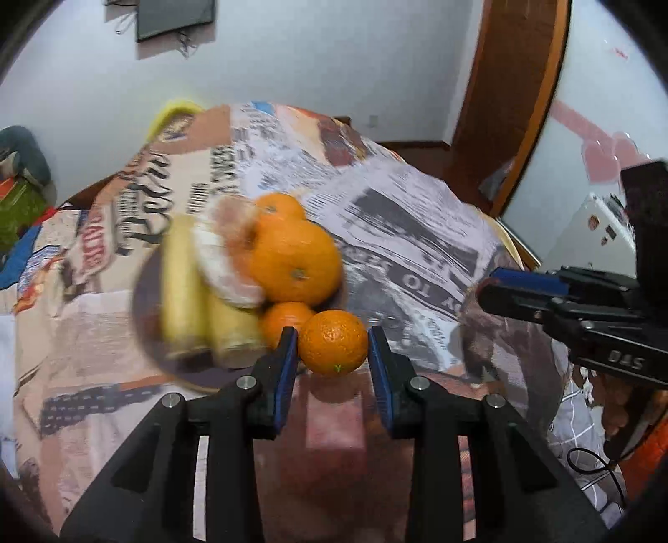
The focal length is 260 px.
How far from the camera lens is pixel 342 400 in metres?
0.152

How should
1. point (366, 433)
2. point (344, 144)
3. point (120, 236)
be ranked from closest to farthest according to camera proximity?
point (366, 433), point (120, 236), point (344, 144)

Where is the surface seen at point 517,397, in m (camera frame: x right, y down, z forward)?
(0.146, 0.102, 0.148)

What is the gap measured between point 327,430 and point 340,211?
0.741 ft

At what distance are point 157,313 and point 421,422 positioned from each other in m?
0.187

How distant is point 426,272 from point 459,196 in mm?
1562

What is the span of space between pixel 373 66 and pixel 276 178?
1.514 meters

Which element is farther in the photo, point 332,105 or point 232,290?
point 332,105

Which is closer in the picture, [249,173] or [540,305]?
[540,305]

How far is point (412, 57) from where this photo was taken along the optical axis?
1286 mm

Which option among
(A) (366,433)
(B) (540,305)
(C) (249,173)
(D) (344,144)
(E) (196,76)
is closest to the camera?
(B) (540,305)

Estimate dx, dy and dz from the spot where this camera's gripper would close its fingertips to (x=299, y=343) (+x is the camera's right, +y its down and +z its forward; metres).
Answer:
(-0.016, -0.002, -0.020)

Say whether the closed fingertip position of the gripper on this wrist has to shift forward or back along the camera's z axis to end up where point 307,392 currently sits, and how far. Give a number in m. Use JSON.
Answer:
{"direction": "forward", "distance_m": 0.025}

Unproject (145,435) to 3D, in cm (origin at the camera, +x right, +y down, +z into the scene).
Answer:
(-5.3, 4.7, 4.6)

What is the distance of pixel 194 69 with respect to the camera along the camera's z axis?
0.844 m

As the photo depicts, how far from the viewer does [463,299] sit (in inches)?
8.74

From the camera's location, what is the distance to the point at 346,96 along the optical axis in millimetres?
1376

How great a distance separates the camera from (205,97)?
0.992 metres

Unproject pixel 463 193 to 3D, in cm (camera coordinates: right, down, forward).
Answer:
(88.8, -52.7, 156.1)

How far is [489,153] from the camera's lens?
163.6 cm

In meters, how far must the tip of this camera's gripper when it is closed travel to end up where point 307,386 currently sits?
0.055

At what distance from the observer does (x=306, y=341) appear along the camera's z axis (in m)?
0.107

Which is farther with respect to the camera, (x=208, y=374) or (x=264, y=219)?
(x=264, y=219)

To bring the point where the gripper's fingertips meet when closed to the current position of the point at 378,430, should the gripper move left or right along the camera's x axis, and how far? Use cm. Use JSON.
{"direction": "right", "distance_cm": 2.8}

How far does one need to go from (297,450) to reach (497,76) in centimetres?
230.5

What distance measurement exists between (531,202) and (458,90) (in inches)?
52.82

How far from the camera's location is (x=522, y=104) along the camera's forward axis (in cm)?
117.9
